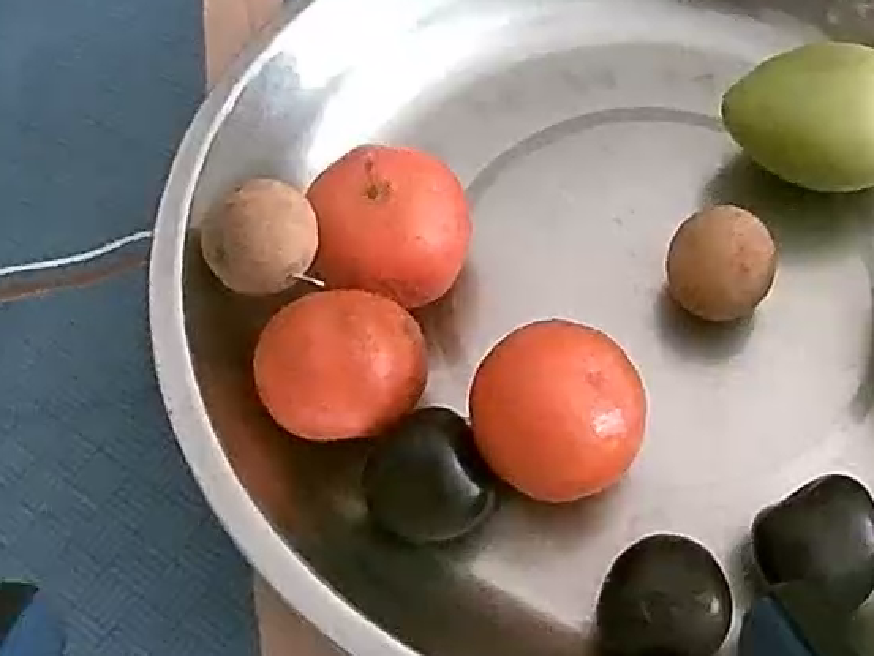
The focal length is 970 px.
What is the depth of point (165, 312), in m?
0.198
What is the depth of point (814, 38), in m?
0.249
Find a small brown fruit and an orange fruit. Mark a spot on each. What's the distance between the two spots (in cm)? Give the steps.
Small brown fruit: at (719, 266), depth ~ 20.5 cm
Orange fruit: at (553, 394), depth ~ 18.2 cm
Offset across the image ~ 4.9 cm
Depth offset = 20.5 - 18.2 = 2.3 cm
Distance = sqrt(offset across the image**2 + depth offset**2) = sqrt(4.9**2 + 2.3**2) = 5.4 cm
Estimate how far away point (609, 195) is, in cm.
23.9
